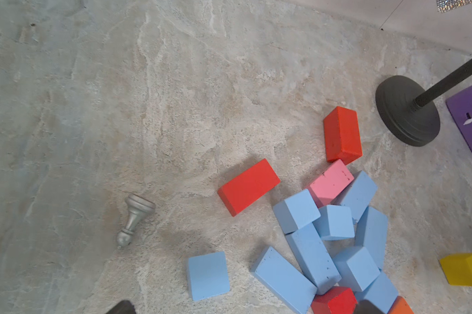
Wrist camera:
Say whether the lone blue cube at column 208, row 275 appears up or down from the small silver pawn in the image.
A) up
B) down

B) down

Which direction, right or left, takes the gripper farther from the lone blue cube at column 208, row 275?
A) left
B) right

B) right

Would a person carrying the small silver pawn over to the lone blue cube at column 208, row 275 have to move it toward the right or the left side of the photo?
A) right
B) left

A) right

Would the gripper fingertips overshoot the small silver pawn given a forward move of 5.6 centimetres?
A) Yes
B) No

B) No

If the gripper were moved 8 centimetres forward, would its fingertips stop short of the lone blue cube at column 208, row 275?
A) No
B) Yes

A) No

